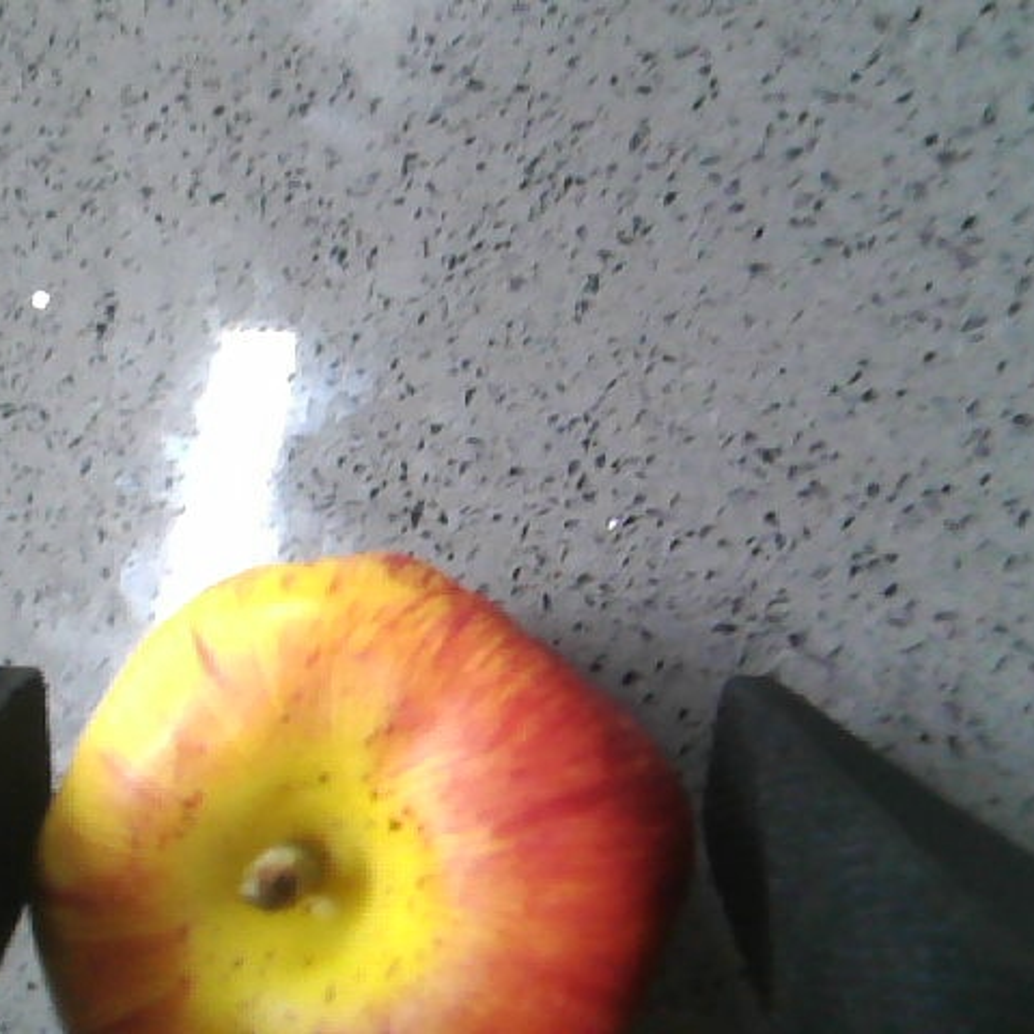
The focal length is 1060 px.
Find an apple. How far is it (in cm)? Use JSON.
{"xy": [350, 808], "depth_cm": 9.8}
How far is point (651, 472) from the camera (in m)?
0.159
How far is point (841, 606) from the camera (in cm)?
14.7
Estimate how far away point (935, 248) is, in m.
0.156
